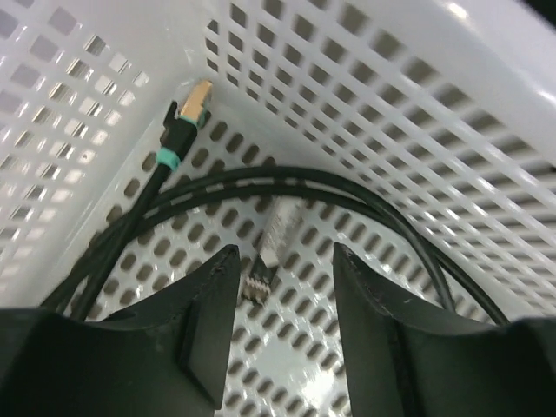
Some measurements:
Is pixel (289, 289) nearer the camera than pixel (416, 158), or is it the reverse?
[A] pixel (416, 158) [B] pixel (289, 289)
A
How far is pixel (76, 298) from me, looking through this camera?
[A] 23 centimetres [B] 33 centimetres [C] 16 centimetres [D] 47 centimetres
C
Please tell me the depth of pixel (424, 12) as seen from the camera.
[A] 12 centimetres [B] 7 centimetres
B
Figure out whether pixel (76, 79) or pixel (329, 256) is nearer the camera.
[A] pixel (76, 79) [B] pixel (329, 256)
A
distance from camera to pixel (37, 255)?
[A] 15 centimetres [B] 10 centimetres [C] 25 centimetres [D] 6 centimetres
A
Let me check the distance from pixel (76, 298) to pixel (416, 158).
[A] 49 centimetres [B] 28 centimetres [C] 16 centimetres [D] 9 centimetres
C
